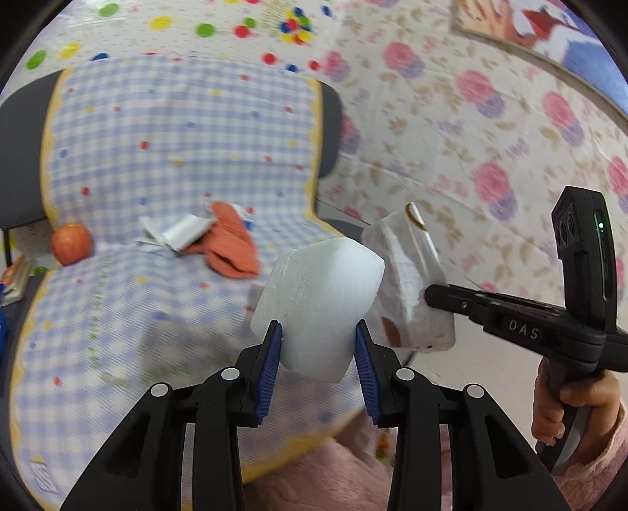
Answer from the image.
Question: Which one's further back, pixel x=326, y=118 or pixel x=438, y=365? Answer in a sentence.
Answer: Between pixel x=326, y=118 and pixel x=438, y=365, the greater distance from the camera belongs to pixel x=438, y=365.

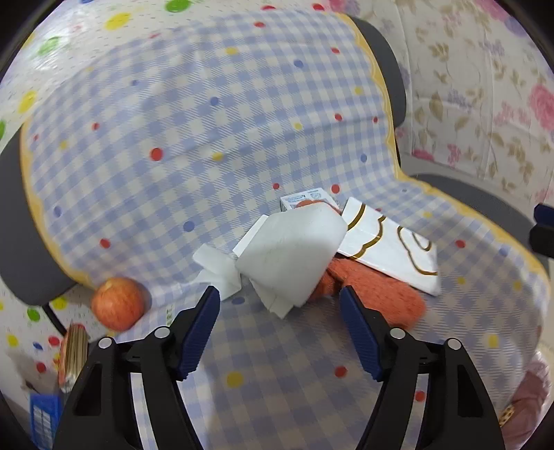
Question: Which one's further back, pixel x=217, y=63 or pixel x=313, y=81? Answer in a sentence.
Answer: Between pixel x=217, y=63 and pixel x=313, y=81, the greater distance from the camera belongs to pixel x=313, y=81.

